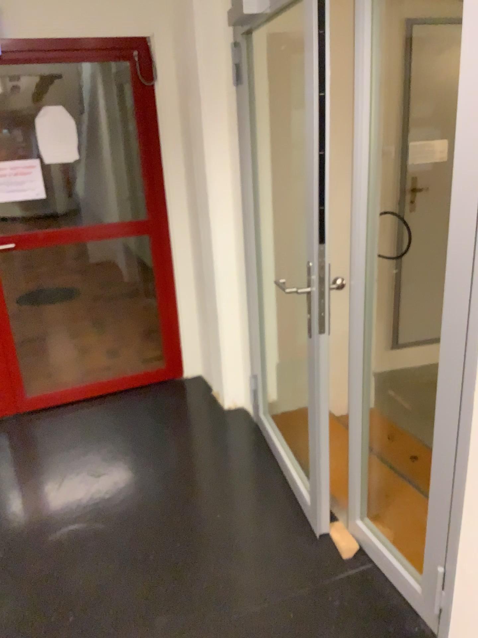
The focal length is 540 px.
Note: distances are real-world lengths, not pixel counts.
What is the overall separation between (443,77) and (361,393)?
7.71 feet

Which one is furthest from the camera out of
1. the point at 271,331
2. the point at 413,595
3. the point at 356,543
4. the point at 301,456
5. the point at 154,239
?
the point at 154,239

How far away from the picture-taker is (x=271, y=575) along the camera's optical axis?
2.01m

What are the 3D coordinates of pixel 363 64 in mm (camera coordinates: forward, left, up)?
(1604, -375, 738)

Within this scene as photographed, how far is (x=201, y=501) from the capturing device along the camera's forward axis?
2.44 metres

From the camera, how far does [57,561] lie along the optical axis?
214cm

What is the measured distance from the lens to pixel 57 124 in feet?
9.78

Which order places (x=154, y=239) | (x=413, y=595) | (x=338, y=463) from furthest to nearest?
(x=154, y=239)
(x=338, y=463)
(x=413, y=595)

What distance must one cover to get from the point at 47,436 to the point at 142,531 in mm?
1054

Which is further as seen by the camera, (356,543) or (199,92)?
(199,92)

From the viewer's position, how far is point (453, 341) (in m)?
1.43

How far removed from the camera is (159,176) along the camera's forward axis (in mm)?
3232

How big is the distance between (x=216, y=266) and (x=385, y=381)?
70.0 inches

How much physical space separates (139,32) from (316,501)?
2.59m

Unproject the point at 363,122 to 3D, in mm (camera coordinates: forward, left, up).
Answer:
(1643, -384, 581)

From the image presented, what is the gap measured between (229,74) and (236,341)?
4.49ft

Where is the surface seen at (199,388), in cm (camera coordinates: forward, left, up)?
(352, 25, -50)

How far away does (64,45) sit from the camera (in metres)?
2.84

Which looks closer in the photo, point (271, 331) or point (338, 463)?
point (338, 463)

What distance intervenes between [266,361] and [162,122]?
1.53 metres

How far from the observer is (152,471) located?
106 inches

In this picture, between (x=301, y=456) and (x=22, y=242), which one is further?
(x=22, y=242)

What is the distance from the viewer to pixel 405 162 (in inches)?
136
